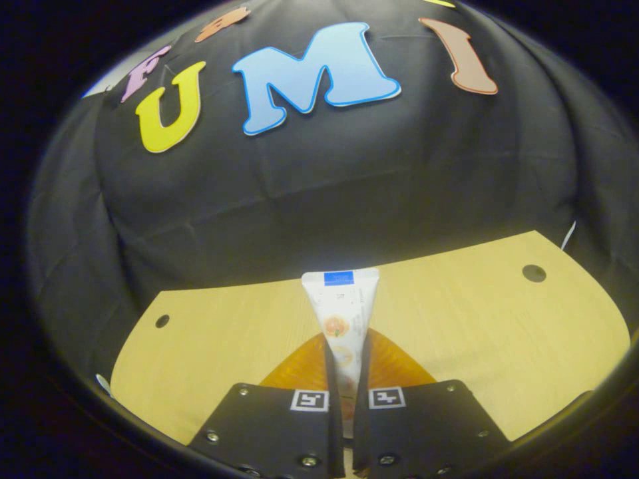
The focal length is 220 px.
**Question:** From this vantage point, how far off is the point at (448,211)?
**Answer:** ~0.430 m.

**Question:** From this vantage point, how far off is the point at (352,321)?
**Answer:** ~0.124 m.

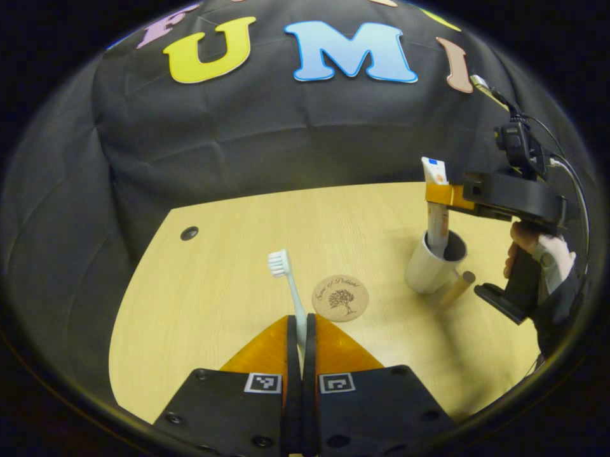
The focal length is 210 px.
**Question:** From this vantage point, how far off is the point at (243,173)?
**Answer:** ~0.729 m.

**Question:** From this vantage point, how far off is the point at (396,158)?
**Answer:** ~0.685 m.

